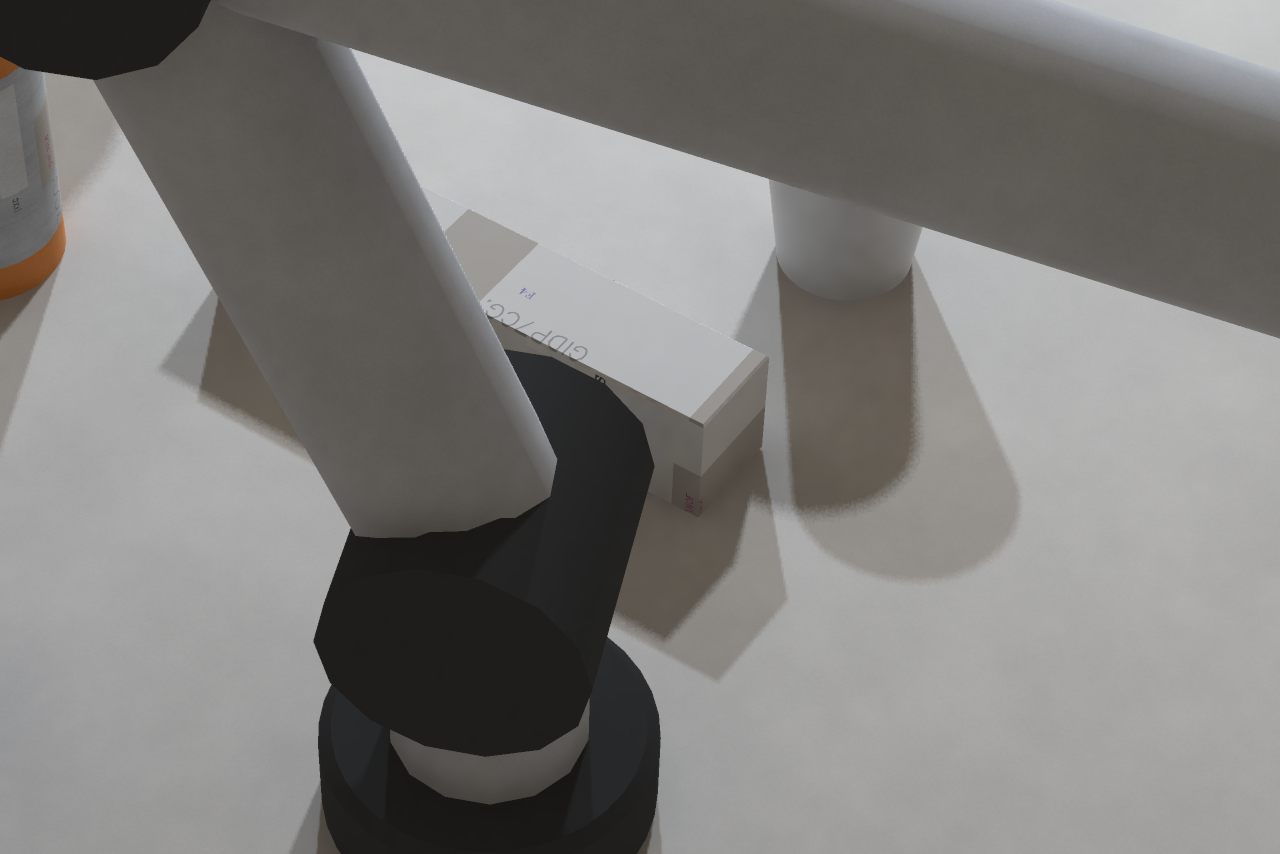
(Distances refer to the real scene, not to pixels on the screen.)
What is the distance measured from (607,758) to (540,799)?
25 mm

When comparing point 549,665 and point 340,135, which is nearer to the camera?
point 340,135

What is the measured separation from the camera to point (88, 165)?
47.81 inches

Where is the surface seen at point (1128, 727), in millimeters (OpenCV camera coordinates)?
(153, 94, 1052)

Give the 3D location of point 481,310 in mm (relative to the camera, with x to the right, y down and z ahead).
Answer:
(-42, -31, 887)

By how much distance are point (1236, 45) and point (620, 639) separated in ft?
1.241

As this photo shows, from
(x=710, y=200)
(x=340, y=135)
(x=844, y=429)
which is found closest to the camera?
(x=340, y=135)

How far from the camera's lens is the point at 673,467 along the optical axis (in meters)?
1.096

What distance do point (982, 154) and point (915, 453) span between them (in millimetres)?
366

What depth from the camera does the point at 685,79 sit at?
76.9cm

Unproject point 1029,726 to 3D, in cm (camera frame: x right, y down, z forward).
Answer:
(12.2, 9.4, 105.1)

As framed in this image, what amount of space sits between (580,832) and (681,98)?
28.3cm

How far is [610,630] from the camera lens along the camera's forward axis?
1.072 m

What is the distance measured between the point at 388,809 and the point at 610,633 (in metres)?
0.122

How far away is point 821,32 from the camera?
76.5cm

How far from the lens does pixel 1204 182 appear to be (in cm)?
77.1

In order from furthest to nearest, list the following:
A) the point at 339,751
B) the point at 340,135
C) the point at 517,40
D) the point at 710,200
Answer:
the point at 710,200, the point at 339,751, the point at 340,135, the point at 517,40

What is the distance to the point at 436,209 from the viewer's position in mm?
1139

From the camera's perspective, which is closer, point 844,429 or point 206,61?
point 206,61

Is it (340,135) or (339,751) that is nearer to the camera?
(340,135)

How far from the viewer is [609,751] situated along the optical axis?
99.5 cm

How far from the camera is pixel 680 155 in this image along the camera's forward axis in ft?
4.025

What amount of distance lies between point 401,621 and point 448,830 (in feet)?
0.308
